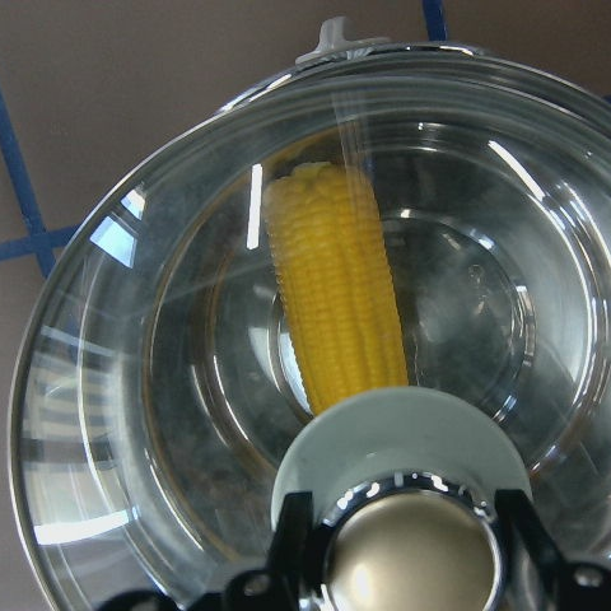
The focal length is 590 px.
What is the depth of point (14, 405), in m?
0.182
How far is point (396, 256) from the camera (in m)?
0.293
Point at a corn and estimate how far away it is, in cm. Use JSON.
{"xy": [323, 223], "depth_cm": 23.5}
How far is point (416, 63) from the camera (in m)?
0.189
